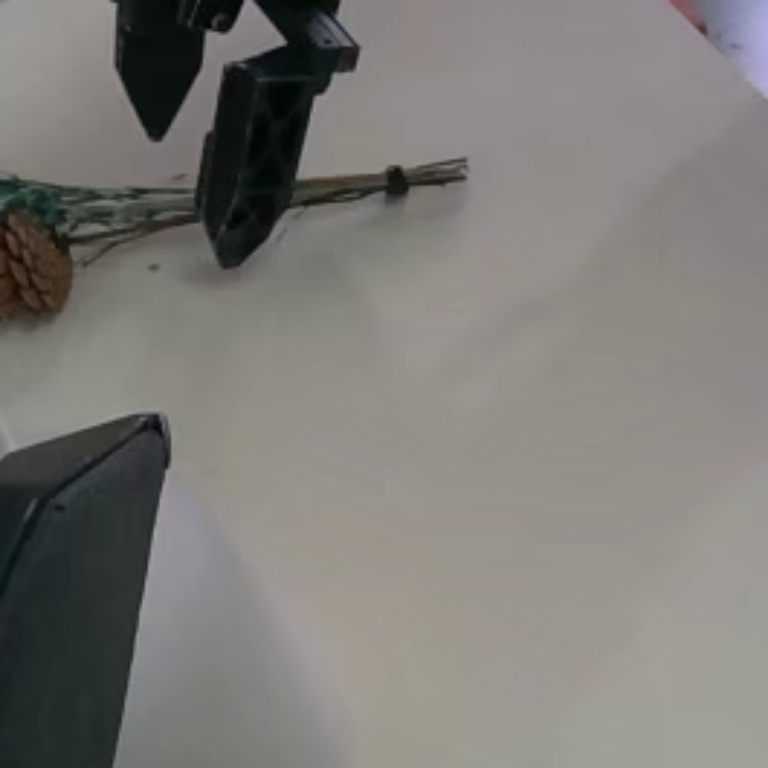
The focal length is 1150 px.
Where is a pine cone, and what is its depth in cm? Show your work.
Position in the image: (10, 265)
Endpoints: (10, 215), (10, 320)
Size in pixels = 320 - 215 = 105 px
Actual size ~ 3.4 cm
Depth = focal length * actual size / size in pixels = 1150 * 3.4 / 105 = 37.2 cm
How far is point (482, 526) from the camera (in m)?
0.305
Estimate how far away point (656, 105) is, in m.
0.374
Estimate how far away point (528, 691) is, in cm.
27.8
